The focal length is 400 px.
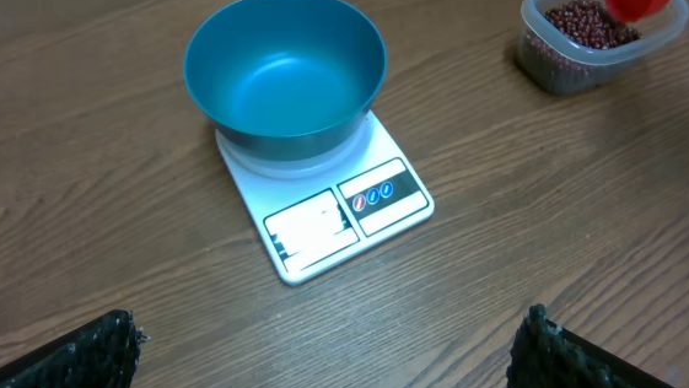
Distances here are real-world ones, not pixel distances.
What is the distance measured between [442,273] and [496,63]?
27.4 cm

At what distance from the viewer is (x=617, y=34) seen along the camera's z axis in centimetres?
44.1

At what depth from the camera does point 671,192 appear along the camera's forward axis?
39.7 centimetres

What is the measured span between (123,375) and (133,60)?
0.469m

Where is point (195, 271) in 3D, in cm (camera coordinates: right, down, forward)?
(-12.9, 6.8, 34.2)

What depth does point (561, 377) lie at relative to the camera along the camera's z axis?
0.267 feet

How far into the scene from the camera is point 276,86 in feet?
1.280

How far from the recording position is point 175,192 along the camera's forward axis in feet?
1.243

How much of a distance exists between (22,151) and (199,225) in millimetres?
214

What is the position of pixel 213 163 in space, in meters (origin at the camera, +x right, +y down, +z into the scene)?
(-0.132, -0.030, 0.396)

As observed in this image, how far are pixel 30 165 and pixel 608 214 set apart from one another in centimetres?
56.9

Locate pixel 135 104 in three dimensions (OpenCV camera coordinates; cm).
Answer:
(-23.0, -9.8, 43.0)

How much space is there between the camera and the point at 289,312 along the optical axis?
1.077 feet

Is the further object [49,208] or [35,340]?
[49,208]

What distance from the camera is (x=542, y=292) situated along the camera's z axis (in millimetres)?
344

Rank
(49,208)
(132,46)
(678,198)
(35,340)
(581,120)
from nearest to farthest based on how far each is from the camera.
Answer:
(35,340) → (49,208) → (678,198) → (581,120) → (132,46)

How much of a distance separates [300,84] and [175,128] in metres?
0.143

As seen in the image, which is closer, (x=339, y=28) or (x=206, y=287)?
(x=206, y=287)

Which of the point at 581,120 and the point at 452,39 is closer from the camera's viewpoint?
the point at 581,120

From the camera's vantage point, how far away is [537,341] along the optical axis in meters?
0.091

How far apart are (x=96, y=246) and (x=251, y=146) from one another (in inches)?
6.92

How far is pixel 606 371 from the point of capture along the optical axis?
70 millimetres

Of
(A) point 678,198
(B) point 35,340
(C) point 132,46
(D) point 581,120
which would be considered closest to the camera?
(B) point 35,340
